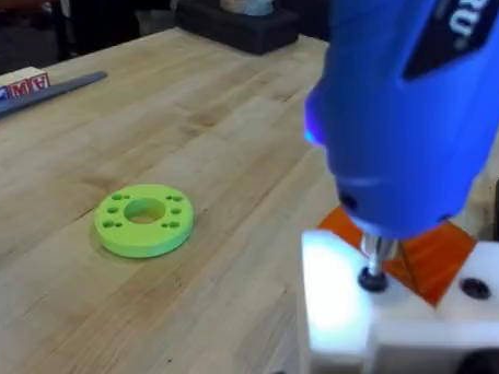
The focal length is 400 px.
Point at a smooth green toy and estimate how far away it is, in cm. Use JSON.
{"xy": [144, 214], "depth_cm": 39.8}
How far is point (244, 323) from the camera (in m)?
0.320
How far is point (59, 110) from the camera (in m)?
0.546
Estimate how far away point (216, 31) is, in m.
0.842
